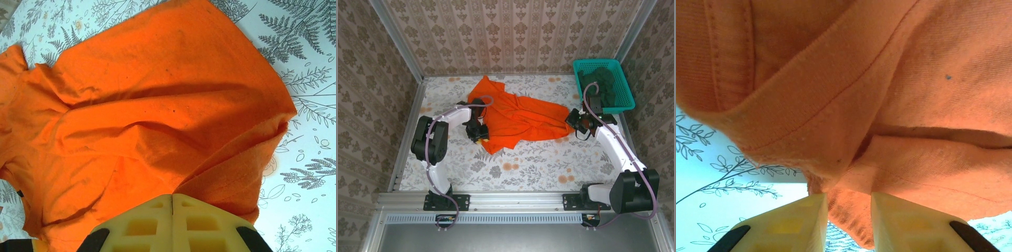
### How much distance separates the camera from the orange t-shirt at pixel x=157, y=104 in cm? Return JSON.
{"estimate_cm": 24.1}

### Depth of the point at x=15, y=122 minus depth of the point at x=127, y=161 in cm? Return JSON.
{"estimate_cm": 12.3}

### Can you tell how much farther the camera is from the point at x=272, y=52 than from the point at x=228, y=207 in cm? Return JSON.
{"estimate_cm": 8.4}

